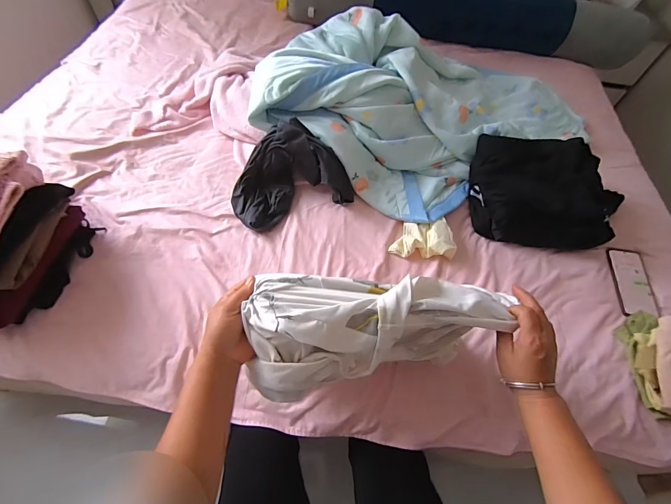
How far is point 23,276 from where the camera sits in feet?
1.840

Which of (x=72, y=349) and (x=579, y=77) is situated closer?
(x=72, y=349)

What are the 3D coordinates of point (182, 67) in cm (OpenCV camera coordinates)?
(-47.7, -57.4, 104.9)

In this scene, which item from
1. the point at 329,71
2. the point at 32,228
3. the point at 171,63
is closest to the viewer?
the point at 32,228

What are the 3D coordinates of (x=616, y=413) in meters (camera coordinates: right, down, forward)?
(0.491, 0.282, 0.589)

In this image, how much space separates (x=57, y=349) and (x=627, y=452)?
1.004 metres

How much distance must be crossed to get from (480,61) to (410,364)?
1.205 metres

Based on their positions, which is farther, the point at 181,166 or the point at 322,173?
the point at 181,166

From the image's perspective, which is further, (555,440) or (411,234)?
(411,234)

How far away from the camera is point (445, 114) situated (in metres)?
0.845

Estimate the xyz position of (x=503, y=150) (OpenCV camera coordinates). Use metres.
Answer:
(0.396, -0.240, 0.795)

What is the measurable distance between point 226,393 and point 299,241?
1.221 feet

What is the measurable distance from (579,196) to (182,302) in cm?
82.2

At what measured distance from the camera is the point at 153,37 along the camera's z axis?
1103 millimetres

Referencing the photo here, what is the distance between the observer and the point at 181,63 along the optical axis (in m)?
1.060

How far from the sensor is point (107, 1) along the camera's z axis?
154.3 centimetres

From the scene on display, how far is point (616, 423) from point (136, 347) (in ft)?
2.790

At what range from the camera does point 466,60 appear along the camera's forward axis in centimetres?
127.7

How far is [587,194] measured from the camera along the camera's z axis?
2.291ft

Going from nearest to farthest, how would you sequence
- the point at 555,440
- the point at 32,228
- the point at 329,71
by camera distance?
the point at 555,440
the point at 32,228
the point at 329,71

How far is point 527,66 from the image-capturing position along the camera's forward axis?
4.027 feet

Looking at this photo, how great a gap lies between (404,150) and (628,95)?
1776 mm

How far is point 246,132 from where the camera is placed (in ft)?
2.706
